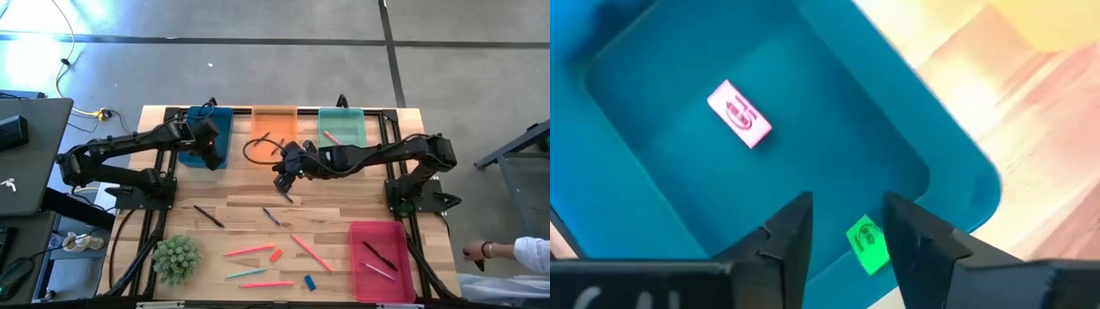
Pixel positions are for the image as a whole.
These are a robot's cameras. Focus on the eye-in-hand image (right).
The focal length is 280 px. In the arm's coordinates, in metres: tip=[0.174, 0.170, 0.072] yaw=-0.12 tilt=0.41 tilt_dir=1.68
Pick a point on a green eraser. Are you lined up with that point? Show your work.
Green eraser: at (867, 245)
Spot straight below the gripper: (854, 190)
Error right in the image ~ 0.007 m
Error up in the image ~ -0.030 m
Image right, in the arm's axes = (cos(yaw), sin(yaw)) = (cos(-0.12), sin(-0.12)) = (0.993, -0.120)
Image up, in the arm's axes = (-sin(yaw), cos(yaw)) = (0.120, 0.993)
Move = error right * image right + error up * image up = 0.007 * (0.993, -0.120) + (-0.030) * (0.120, 0.993) = (0.003, -0.031) m
New position = tip + move = (0.174, 0.170) + (0.003, -0.031) = (0.177, 0.139) m
Length of the move = sqrt(0.003**2 + (-0.031)**2) = 0.031 m
Lined up (within 0.02 m)? 0.031 >= 0.02, so no
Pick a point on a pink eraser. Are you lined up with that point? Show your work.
Pink eraser: at (740, 113)
Spot straight below the gripper: (854, 190)
Error right in the image ~ -0.079 m
Error up in the image ~ 0.054 m
Image right, in the arm's axes = (cos(yaw), sin(yaw)) = (cos(-0.12), sin(-0.12)) = (0.993, -0.120)
Image up, in the arm's axes = (-sin(yaw), cos(yaw)) = (0.120, 0.993)
Move = error right * image right + error up * image up = -0.079 * (0.993, -0.120) + 0.054 * (0.120, 0.993) = (-0.072, 0.063) m
New position = tip + move = (0.174, 0.170) + (-0.072, 0.063) = (0.102, 0.233) m
Length of the move = sqrt((-0.072)**2 + 0.063**2) = 0.096 m
Lined up (within 0.02 m)? 0.096 >= 0.02, so no
